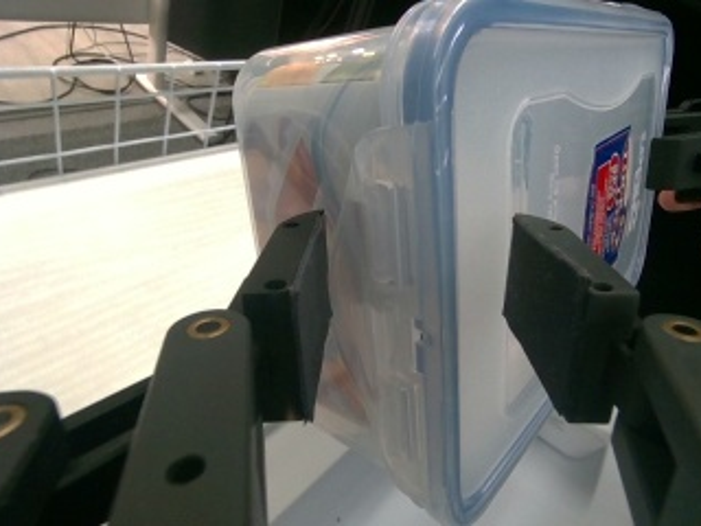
**Question:** Along the viewing direction, how far away is point <44, 250> in metres?
**Answer:** About 0.201 m

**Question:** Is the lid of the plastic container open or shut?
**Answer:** Shut

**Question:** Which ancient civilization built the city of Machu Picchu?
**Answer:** Machu Picchu was built by the Inca civilization.

**Question:** Does the container @ <472, 198> sit beyond the 0.3 m mark from the camera? Write 1 for yes and 0 for no.
**Answer:** 0

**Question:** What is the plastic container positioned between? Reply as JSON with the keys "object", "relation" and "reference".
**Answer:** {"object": "plastic container", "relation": "between", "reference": "gripper jaws"}

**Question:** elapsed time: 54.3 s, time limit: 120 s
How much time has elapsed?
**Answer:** 54.3 s

**Question:** How far does point <577, 209> lie from the point of view of this shot in metres?
**Answer:** About 0.186 m

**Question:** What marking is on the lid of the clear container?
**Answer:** A red and blue label

